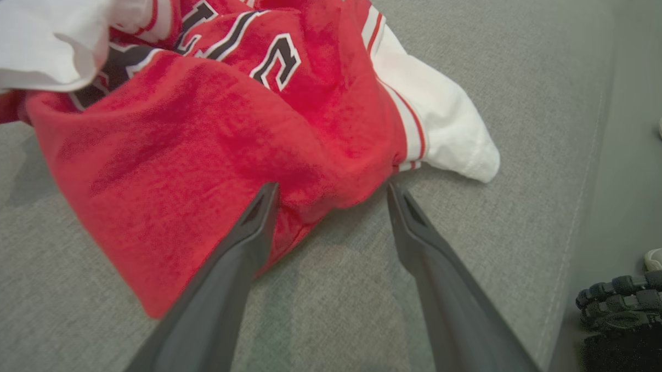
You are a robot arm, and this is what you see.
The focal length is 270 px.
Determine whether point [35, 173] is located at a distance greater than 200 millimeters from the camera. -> No.
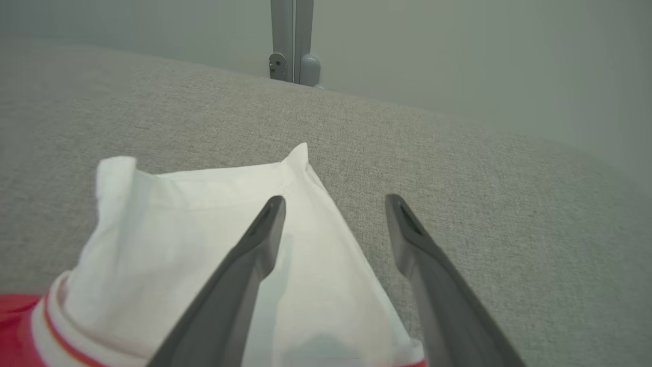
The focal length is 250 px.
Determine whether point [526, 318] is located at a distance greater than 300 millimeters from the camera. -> No.
